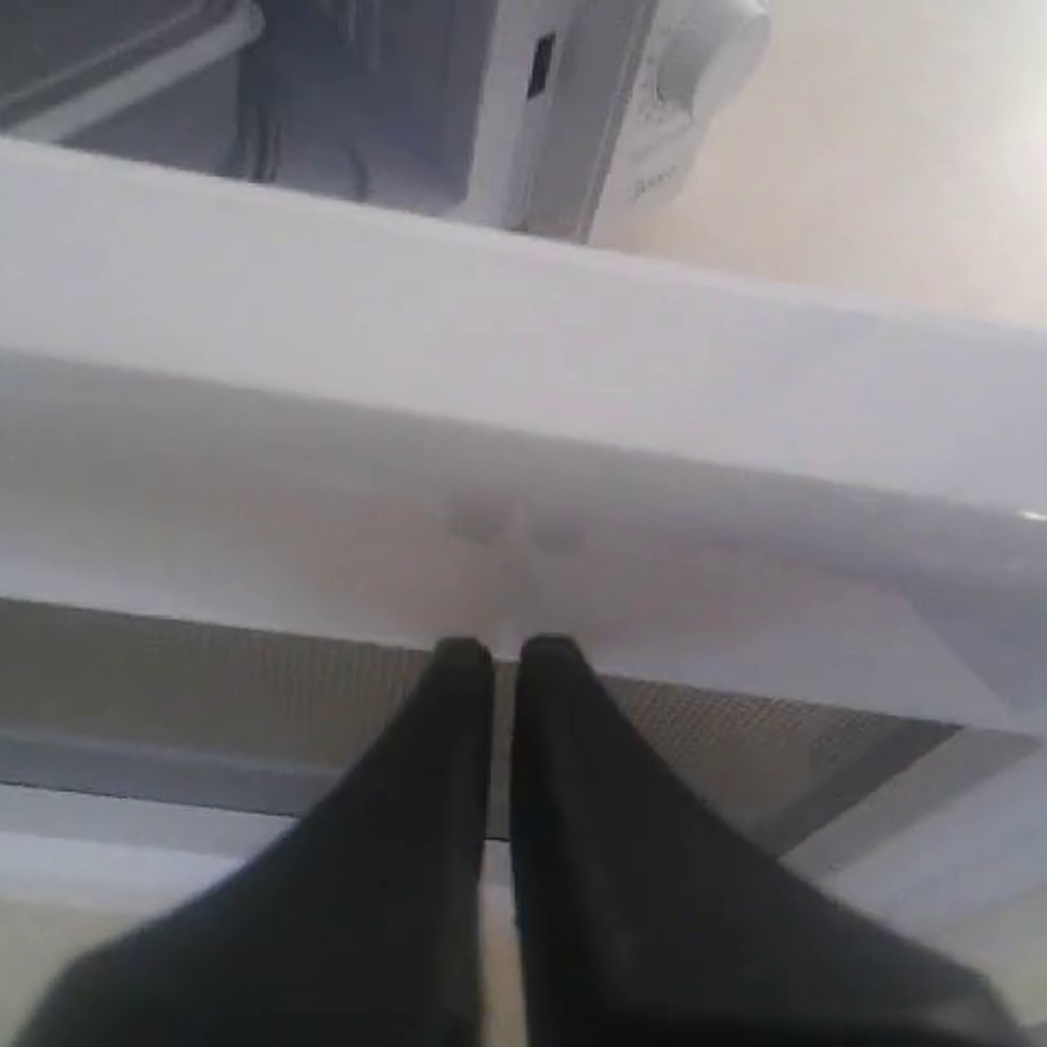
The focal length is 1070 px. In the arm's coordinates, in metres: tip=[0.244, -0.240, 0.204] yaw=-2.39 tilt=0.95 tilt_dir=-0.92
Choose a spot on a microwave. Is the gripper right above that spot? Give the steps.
Microwave: pixel (550, 118)
Spot straight below the gripper: (417, 1022)
Offset right in the image: about 0.023 m
Offset up in the image: about 0.268 m
Image right, in the arm's axes = (cos(yaw), sin(yaw)) = (cos(-2.39), sin(-2.39)) = (-0.731, -0.683)
Image up, in the arm's axes = (-sin(yaw), cos(yaw)) = (0.683, -0.731)
Move = offset right * image right + offset up * image up = 0.023 * (-0.731, -0.683) + 0.268 * (0.683, -0.731) = (0.166, -0.212) m
Target = tip + move = (0.244, -0.240) + (0.166, -0.212) = (0.410, -0.452) m
Distance to move = sqrt(0.166^2 + (-0.212)^2) = 0.269 m
Lined up (within 0.02 m)? 0.269 >= 0.02, so no
